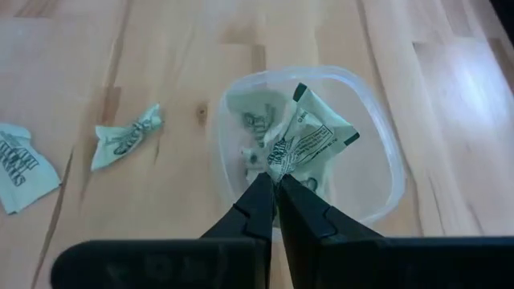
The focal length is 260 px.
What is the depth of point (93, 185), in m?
0.164
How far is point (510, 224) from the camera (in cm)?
17.1
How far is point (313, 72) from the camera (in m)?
0.211
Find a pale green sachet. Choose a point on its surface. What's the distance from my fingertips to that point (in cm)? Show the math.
Where the fingertips would meet: pixel (279, 187), depth ≈ 10.9 cm
Pale green sachet: pixel (120, 140), depth ≈ 17.0 cm
Ahead = object depth − fingertip depth = 17.0 − 10.9 = 6.1 cm
Right of the fingertips ≈ -9.8 cm
Down from the fingertips ≈ -2.0 cm
Total distance = √(ahead² + right² + down²) = √(6.1² + (-9.8)² + (-2.0)²) = 11.7 cm
